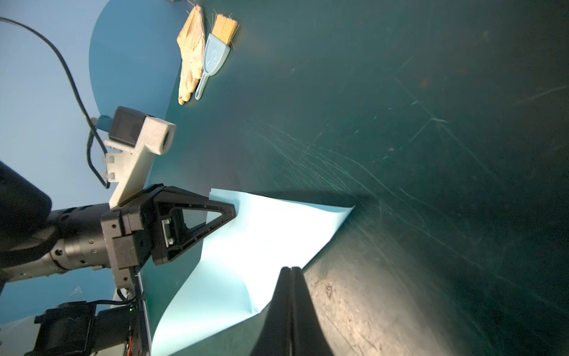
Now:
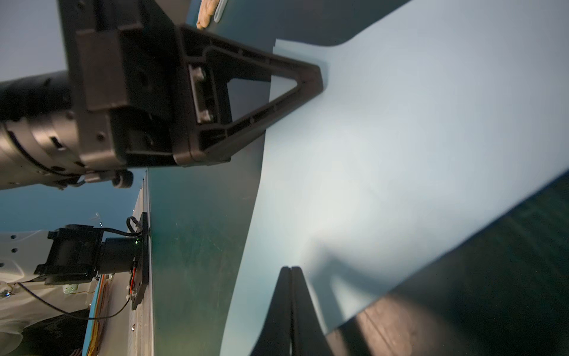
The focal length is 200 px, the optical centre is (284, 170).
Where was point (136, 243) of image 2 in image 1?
[130, 310]
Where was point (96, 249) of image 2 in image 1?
[90, 324]
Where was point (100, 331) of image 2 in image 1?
out of view
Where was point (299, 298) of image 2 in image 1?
on the gripper
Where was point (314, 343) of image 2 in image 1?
on the gripper
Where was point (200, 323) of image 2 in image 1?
out of view
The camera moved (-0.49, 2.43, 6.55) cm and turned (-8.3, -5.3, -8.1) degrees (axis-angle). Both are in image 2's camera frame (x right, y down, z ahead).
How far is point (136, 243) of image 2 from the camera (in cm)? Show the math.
In image 1: (130, 310)
Lens distortion: small, but non-square pixels can throw off triangulation
Depth ~ 42.2 cm
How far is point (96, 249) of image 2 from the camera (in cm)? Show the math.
In image 1: (90, 324)
Lens distortion: small, but non-square pixels can throw off triangulation
Depth ~ 37.4 cm
